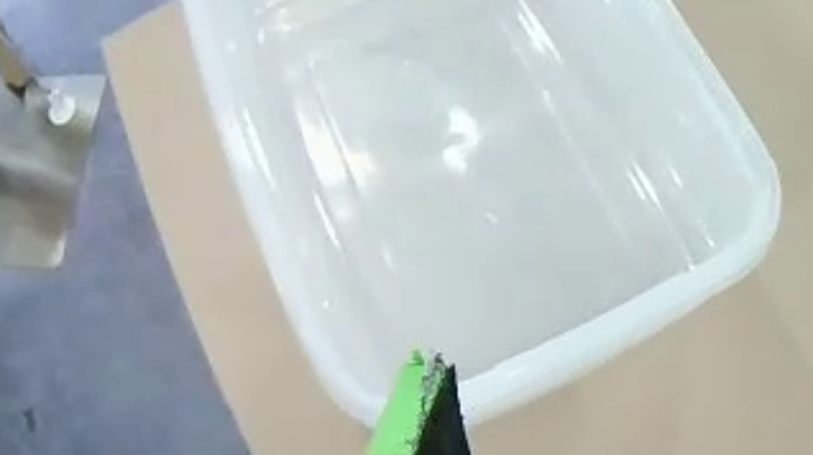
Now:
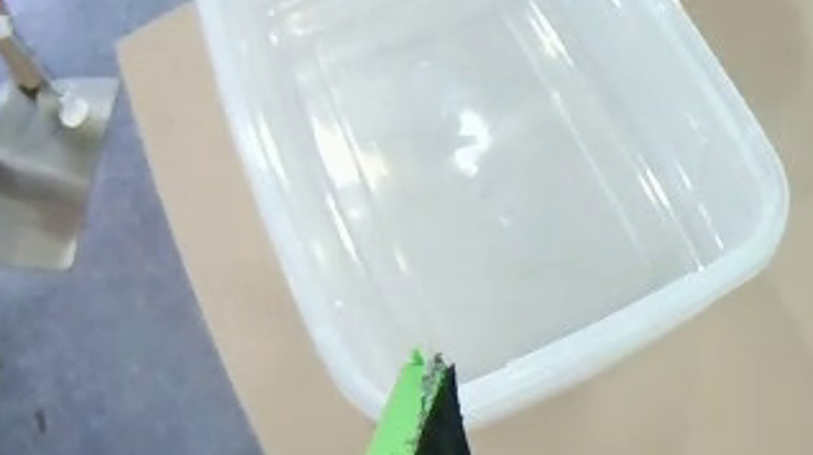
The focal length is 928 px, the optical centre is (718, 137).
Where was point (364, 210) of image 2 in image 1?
[351, 208]
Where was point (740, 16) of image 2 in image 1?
[730, 12]
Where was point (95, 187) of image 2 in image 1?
[83, 185]
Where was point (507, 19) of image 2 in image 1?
[496, 15]
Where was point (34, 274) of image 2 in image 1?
[23, 273]
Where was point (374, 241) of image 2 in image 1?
[362, 240]
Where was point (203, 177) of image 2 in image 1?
[189, 175]
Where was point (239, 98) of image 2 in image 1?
[225, 95]
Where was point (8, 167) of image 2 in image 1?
out of view
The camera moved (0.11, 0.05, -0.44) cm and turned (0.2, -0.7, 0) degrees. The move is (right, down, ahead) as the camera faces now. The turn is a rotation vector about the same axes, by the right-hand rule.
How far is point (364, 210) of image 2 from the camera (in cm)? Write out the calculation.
In image 1: (351, 208)
Lens distortion: too large to triangulate
Depth: about 48.4 cm
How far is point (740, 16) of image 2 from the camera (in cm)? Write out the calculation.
In image 1: (730, 12)
Lens distortion: small
Without the rotation = (730, 12) rotated by (-0.2, 0.7, 0) degrees = (741, 15)
Shift in x = 741 - 740 = 1 px, too small to triangulate
Depth: about 59.4 cm
